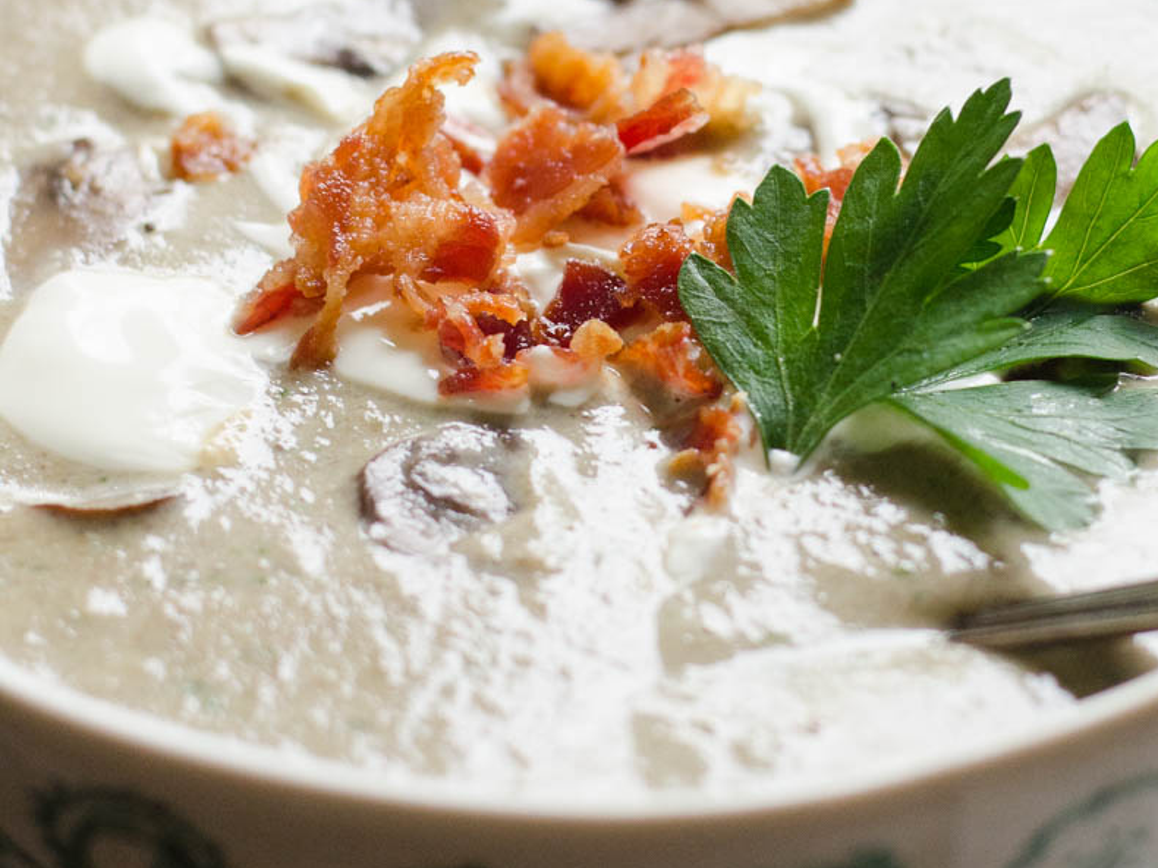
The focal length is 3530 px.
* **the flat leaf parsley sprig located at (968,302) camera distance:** 32.3 cm
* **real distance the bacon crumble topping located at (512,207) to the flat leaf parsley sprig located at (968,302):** 5.1 cm
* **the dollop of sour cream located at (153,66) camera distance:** 37.2 cm
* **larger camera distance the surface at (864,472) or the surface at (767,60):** the surface at (767,60)
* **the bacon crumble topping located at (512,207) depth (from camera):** 34.9 cm
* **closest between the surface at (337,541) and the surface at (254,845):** the surface at (254,845)
